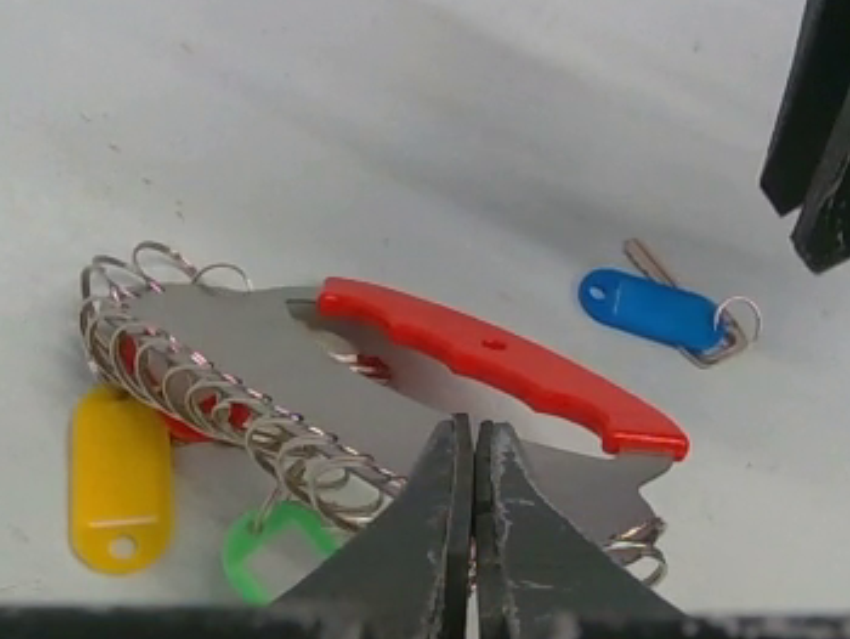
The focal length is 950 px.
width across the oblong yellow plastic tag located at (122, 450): 0.02 m.
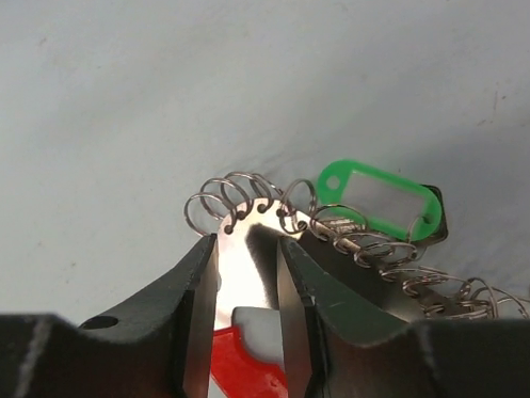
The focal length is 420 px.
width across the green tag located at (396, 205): 0.02 m.
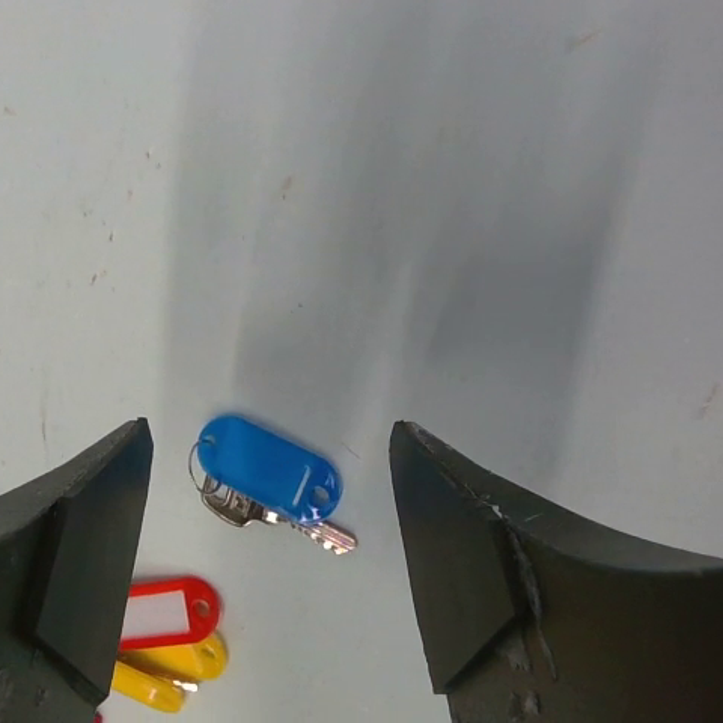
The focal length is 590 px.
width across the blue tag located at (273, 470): 0.02 m.
